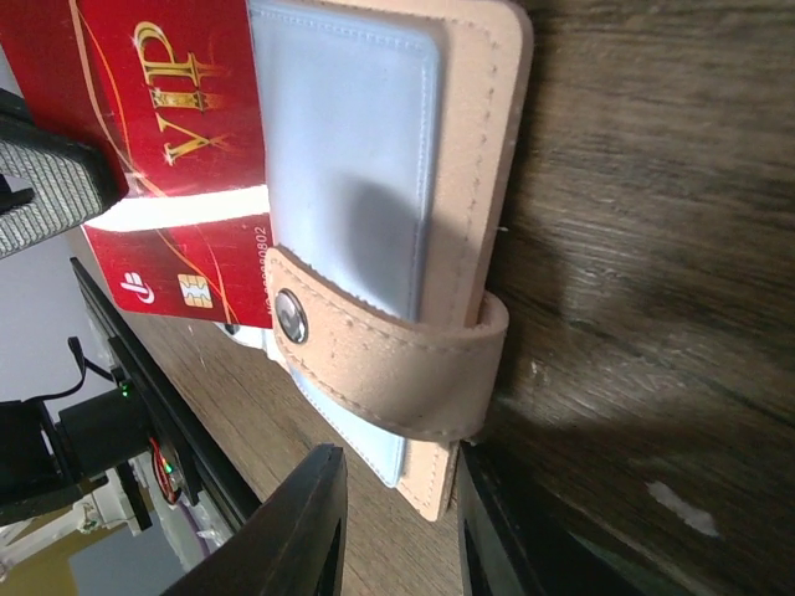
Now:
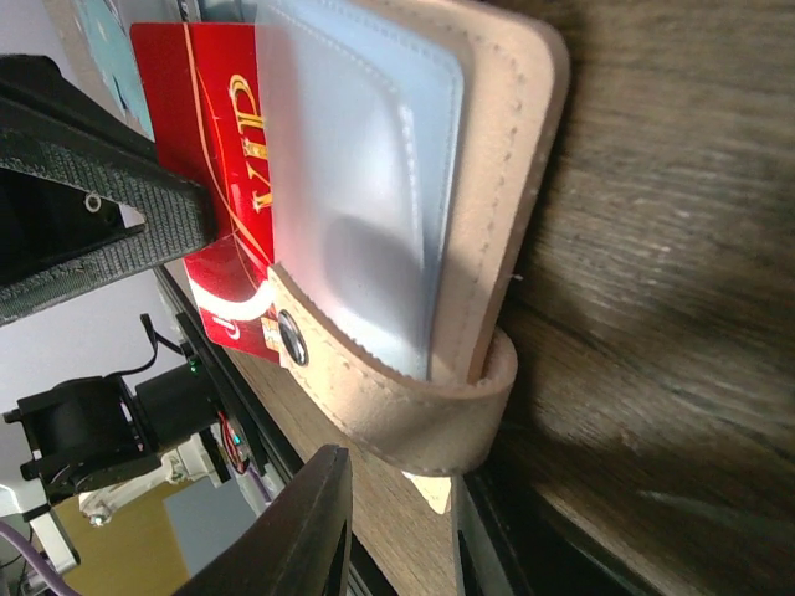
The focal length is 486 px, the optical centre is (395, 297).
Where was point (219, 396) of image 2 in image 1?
[152, 421]
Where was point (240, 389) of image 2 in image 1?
[176, 412]
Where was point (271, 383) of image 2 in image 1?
[214, 395]
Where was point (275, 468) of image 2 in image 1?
[209, 495]
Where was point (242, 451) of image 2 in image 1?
[175, 478]
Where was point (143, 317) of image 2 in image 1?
[71, 340]
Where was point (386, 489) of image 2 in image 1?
hidden
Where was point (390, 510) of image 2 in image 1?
hidden
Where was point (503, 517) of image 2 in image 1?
on the gripper
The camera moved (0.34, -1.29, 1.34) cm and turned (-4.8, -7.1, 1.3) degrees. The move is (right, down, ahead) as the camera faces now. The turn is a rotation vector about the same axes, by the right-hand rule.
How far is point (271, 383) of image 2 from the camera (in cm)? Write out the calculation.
In image 1: (214, 395)
Lens distortion: small
With the camera's turn undone = (214, 395) rotated by (4.8, 7.1, -1.3) degrees = (283, 354)
Disparity in y = 354 - 383 = -29 px
Pixels from centre = 354 - 297 = 57 px
Depth = (focal length * move down - pixels from centre * move ahead) / disparity = (486 * (-1.29) - 57 * 1.34) / (-29) = (-626.94 - 76.38) / (-29) = -703.32 / (-29) = 24.3 cm
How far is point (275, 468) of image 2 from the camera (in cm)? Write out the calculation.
In image 1: (209, 495)
Lens distortion: small
With the camera's turn undone = (209, 495) rotated by (4.8, 7.1, -1.3) degrees = (283, 446)
Disparity in y = 446 - 468 = -22 px
Pixels from centre = 446 - 297 = 149 px
Depth = (focal length * move down - pixels from centre * move ahead) / disparity = (486 * (-1.29) - 149 * 1.34) / (-22) = (-626.94 - 199.66) / (-22) = -826.6 / (-22) = 37.6 cm
